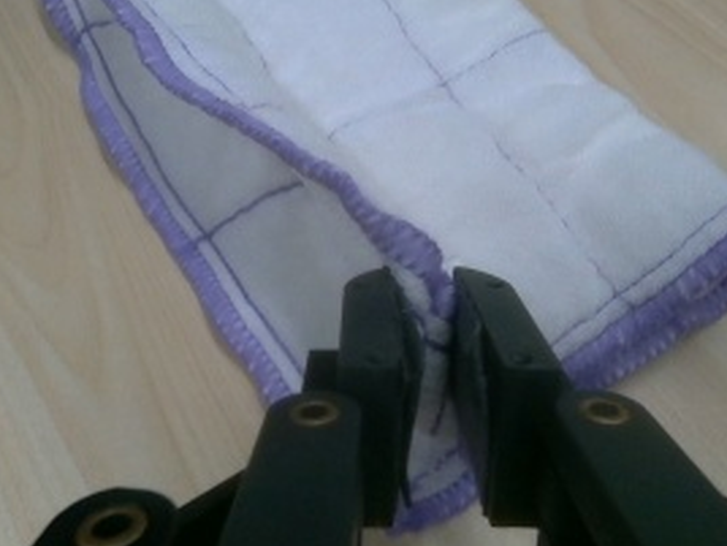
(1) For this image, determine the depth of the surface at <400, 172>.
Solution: roughly 13.7cm
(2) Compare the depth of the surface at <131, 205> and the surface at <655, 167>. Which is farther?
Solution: the surface at <131, 205>
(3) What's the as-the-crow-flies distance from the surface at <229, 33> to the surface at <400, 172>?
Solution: roughly 6.9cm
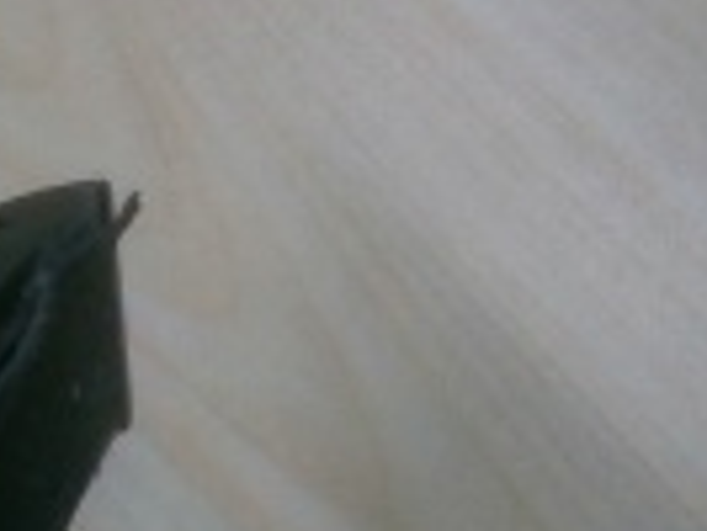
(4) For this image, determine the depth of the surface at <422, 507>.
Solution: roughly 12.4cm
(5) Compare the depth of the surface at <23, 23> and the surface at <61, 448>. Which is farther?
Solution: the surface at <23, 23>
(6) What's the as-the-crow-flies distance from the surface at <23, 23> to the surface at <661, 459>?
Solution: roughly 10.4cm
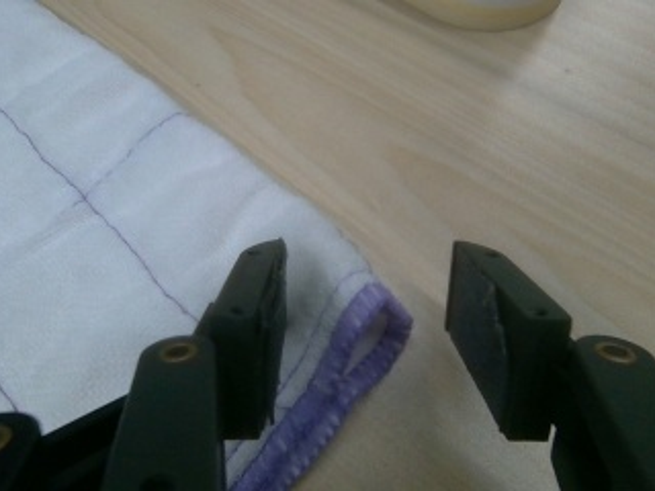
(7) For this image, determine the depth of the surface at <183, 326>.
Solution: roughly 9.7cm
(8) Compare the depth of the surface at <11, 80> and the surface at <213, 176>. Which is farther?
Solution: the surface at <11, 80>
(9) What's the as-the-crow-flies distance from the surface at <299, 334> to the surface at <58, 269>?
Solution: roughly 8.3cm
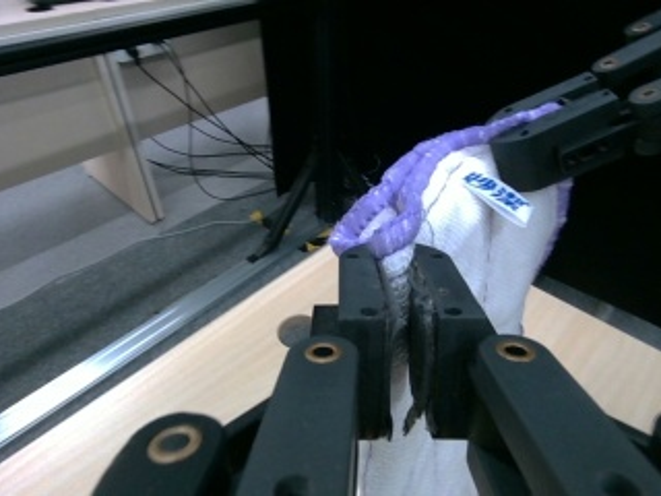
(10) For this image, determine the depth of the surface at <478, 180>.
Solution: roughly 14.8cm
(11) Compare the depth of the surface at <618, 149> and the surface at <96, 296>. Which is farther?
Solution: the surface at <96, 296>
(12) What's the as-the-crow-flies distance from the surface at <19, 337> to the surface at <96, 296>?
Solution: roughly 22.1cm
